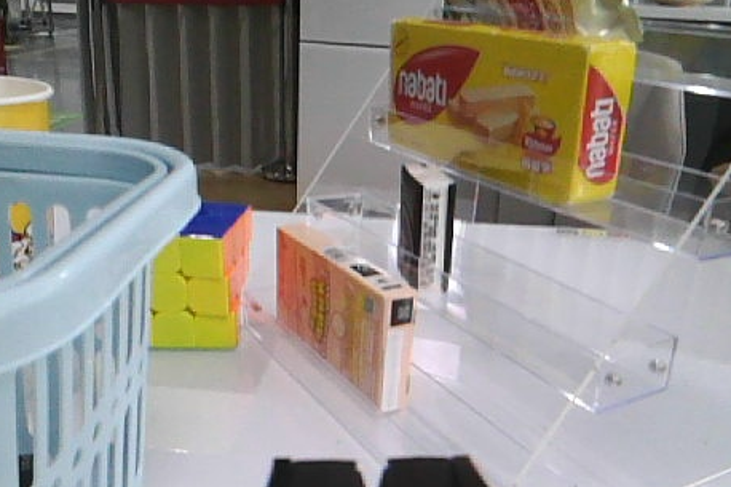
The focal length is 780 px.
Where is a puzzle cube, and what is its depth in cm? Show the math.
Location: (203, 273)
Endpoints: (196, 349), (207, 202)
Span in pixels = sqrt((207 - 196)^2 + (349 - 202)^2) = 147 px
True span: about 11.3 cm
Distance from the camera = focal length * true span / span in pixels = 780 * 11.3 / 147 = 60.0 cm
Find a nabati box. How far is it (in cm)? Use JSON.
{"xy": [514, 109], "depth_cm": 47.7}
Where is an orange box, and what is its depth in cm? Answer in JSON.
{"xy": [347, 313], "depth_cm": 51.5}
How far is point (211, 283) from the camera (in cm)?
55.7
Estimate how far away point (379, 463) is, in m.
0.46
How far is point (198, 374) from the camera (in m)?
0.55
